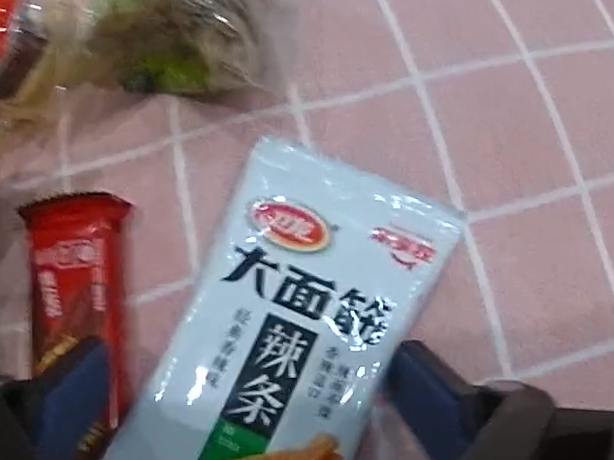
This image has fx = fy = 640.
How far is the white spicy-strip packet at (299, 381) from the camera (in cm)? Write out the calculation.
Actual size ≈ 5.4 cm
Endpoints: (180, 323), (367, 415)
Apparent size = √((367 - 180)² + (415 - 323)²) = 208 px
Depth = focal length × actual size / apparent size = 640 × 5.4 / 208 = 16.6 cm
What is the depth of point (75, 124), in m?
0.200
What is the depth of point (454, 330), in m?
0.158
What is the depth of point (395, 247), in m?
0.168
